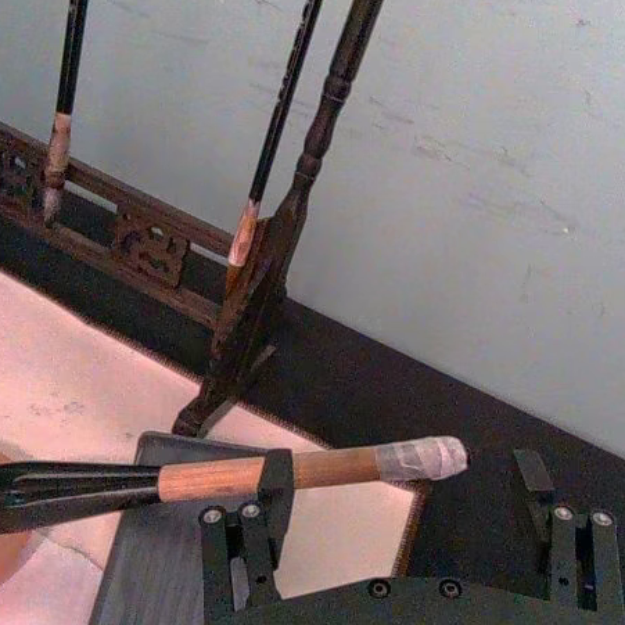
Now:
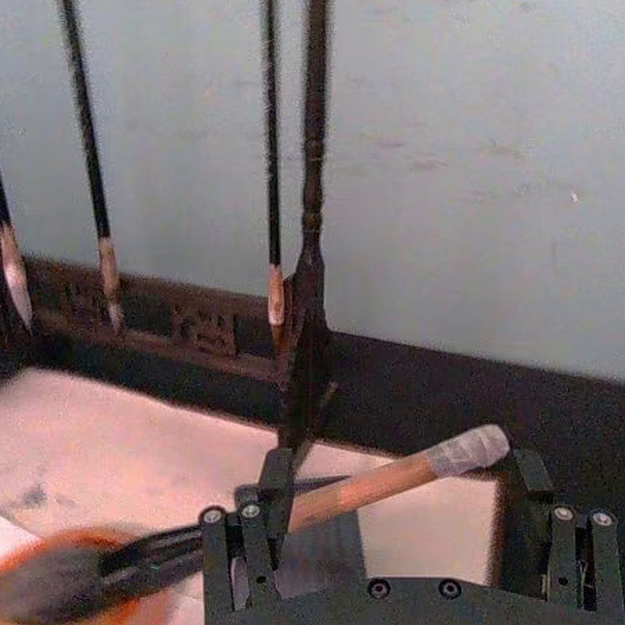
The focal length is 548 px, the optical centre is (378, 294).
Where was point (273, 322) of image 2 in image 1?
[232, 263]
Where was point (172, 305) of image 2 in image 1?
[121, 211]
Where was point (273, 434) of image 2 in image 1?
[195, 385]
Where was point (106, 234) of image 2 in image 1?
[66, 110]
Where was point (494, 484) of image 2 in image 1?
[412, 495]
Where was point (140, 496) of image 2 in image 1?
[23, 414]
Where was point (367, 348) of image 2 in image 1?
[311, 321]
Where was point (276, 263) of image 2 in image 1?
[256, 200]
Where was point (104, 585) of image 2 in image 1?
out of view
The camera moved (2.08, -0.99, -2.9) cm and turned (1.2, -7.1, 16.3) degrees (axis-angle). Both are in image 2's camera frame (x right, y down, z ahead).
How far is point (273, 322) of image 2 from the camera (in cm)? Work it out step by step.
Match in image 1: (232, 263)
Lens distortion: small
With the camera's turn undone = (232, 263) rotated by (-1.2, 7.1, -16.3) degrees = (301, 307)
Parallax in x = 301 - 273 = 28 px
Pixels from centre = 301 - 378 = -77 px
Depth = (focal length * move right - pixels from centre * move ahead) / parallax = (548 * 2.08 - (-77) * (-2.9)) / 28 = (1139.84 - 223.3) / 28 = 916.54 / 28 = 32.7 cm
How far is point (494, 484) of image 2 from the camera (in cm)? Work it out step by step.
Match in image 1: (412, 495)
Lens distortion: small
With the camera's turn undone = (412, 495) rotated by (-1.2, 7.1, -16.3) degrees = (540, 485)
Parallax in x = 540 - 494 = 46 px
Pixels from centre = 540 - 378 = 162 px
Depth = (focal length * move right - pixels from centre * move ahead) / parallax = (548 * 2.08 - 162 * (-2.9)) / 46 = (1139.84 - (-469.8)) / 46 = 1609.64 / 46 = 35.0 cm
